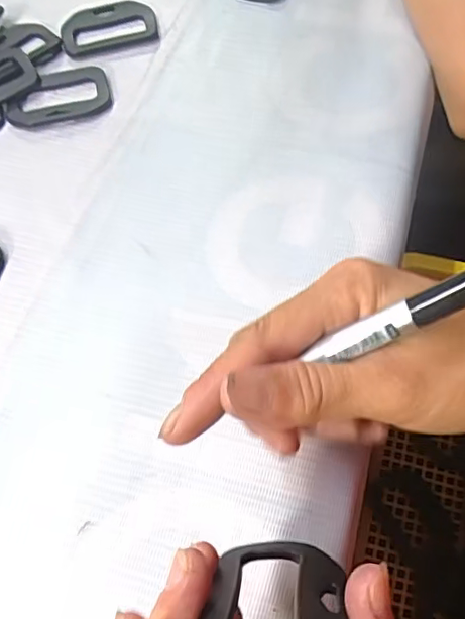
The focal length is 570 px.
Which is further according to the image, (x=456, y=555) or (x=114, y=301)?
(x=456, y=555)

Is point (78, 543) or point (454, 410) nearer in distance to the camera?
point (454, 410)

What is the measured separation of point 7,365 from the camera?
270 millimetres

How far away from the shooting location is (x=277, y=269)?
28.4 cm

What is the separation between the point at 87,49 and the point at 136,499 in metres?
0.283

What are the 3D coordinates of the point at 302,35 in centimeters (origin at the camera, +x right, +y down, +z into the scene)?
(4.5, -17.2, 37.0)

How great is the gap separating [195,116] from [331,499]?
0.235 meters

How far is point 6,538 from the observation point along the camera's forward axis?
23.0 cm

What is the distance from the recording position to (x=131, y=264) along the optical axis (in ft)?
0.963

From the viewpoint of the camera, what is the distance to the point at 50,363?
26.9cm

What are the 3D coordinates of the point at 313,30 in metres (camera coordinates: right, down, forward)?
(0.052, -0.175, 0.371)

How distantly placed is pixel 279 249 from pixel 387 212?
0.198ft

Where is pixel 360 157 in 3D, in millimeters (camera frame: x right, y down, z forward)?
(71, -82, 315)

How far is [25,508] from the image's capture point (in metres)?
0.235

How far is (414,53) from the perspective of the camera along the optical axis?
0.355m

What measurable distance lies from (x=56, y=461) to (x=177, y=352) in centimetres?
7.1

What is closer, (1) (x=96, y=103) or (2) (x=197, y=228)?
(2) (x=197, y=228)

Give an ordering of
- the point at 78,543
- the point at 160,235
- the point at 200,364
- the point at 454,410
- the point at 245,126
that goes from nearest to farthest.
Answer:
the point at 454,410 < the point at 78,543 < the point at 200,364 < the point at 160,235 < the point at 245,126

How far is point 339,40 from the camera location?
1.197 ft

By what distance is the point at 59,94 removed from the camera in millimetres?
356

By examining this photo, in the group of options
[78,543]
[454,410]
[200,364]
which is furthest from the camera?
[200,364]

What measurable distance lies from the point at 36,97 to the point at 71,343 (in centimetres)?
16.9
